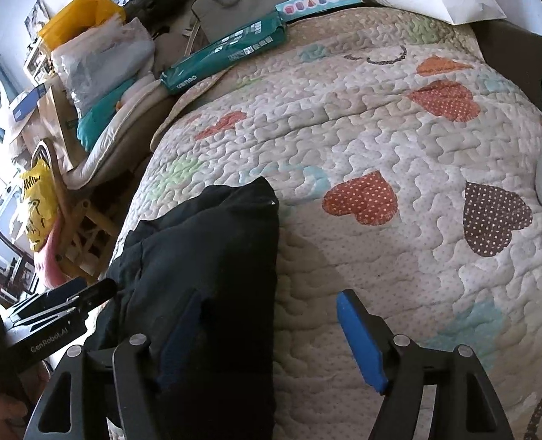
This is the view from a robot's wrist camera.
distance camera the pants at x=210, y=248
Use m. Just the number.
Answer: 0.142
Need depth of pixel x=92, y=219 from the camera. Use m. Just the number.
Answer: 0.745
Is pixel x=158, y=364 more than 0.034m from where the picture was taken?
Answer: yes
How far is pixel x=239, y=325 from me, looking through this camera (m)? Just the number.
Answer: 0.118
Which one is closer to the lens, pixel x=174, y=70 or pixel x=394, y=369, in this image?
Answer: pixel x=394, y=369
Checking: how far is pixel x=129, y=142 from my camera right now (m)? Just the number.
Answer: 0.524
